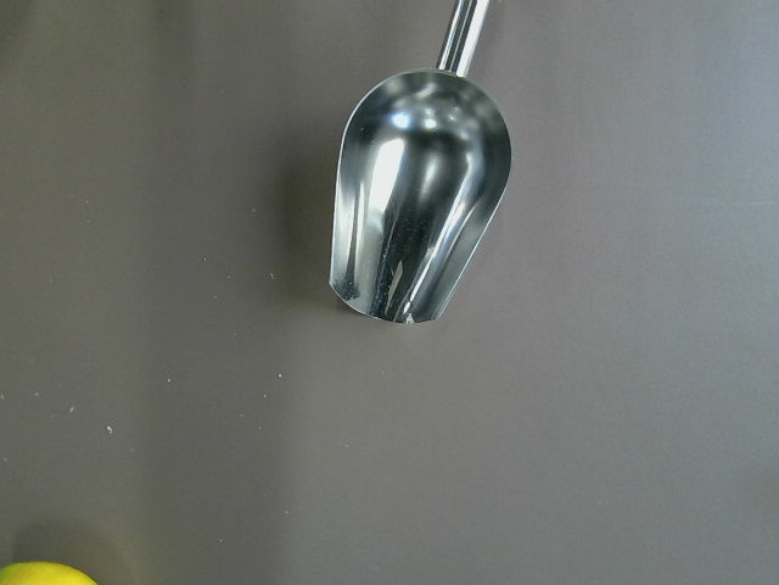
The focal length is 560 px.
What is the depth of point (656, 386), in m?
0.352
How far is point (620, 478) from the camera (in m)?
0.353
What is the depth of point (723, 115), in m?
0.351
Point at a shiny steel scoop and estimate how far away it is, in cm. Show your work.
Pixel: (426, 146)
Edge pixels: (341, 151), (509, 167)
Size in the image = √((509 − 341)² + (167 − 151)²) = 169 px
Actual size ≈ 9.4 cm
Depth = focal length × actual size ÷ size in the image = 560 × 9.4 ÷ 169 = 31.1 cm
